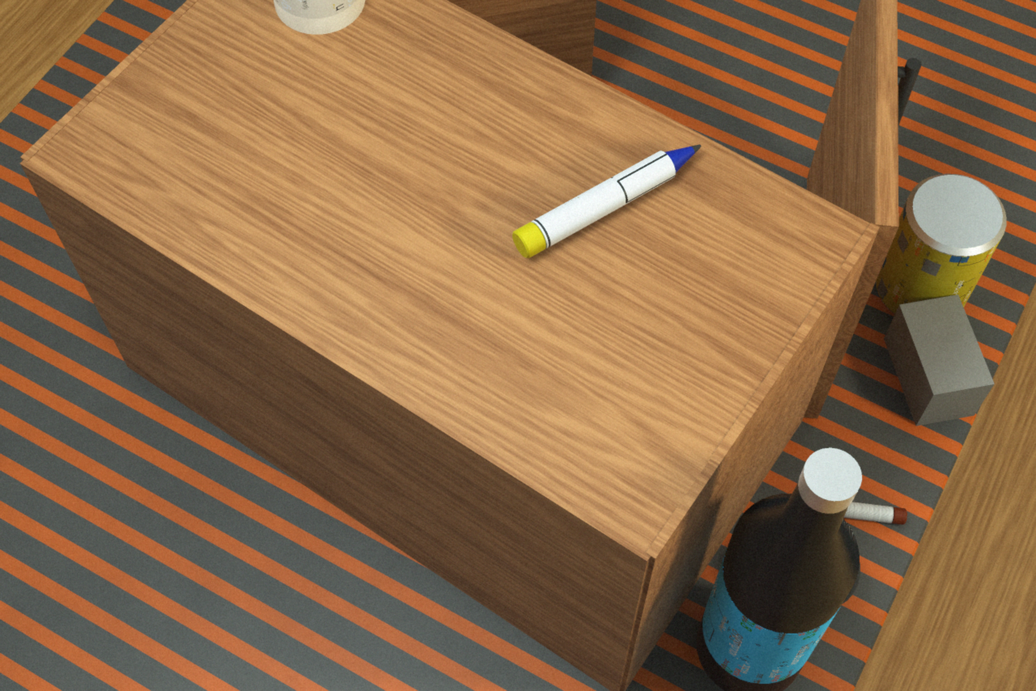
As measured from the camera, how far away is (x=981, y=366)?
1.032 metres

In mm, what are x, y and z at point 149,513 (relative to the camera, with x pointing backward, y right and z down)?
(-1035, -274, 125)

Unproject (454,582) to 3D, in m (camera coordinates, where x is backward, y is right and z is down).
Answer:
(-0.998, -0.046, 0.170)

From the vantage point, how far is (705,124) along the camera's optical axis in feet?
3.966

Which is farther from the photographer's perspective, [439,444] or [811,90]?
[811,90]

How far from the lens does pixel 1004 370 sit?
1.912 metres

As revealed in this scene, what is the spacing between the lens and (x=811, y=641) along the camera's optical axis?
2.833ft

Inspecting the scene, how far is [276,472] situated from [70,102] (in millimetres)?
412

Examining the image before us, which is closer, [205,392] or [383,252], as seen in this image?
[383,252]

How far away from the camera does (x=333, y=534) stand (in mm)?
1026

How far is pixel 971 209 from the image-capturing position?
3.385ft

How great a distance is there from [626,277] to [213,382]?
327mm

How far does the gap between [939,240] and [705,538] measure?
0.299 meters

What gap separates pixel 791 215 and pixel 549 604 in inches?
11.48

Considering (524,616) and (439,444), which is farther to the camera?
(524,616)

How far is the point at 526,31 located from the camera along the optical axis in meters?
1.117

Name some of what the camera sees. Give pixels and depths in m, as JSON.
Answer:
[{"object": "bottle", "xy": [782, 579], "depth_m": 0.790}, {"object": "can", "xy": [941, 241], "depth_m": 1.018}]

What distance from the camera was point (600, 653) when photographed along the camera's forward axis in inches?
36.02
